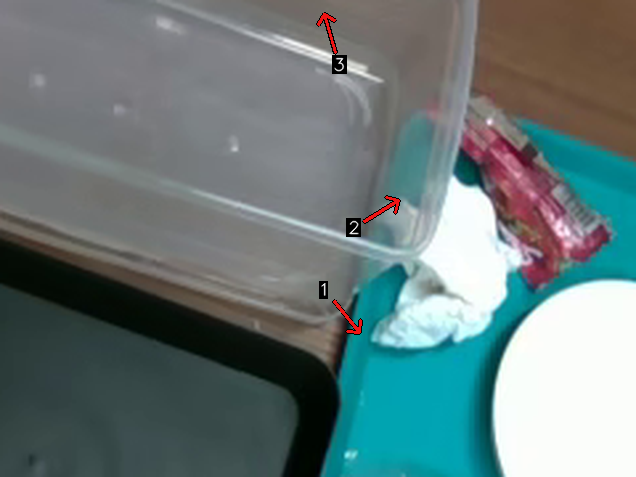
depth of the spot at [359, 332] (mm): 481
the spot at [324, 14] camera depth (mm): 529
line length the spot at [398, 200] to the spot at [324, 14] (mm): 135
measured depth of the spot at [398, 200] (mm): 463
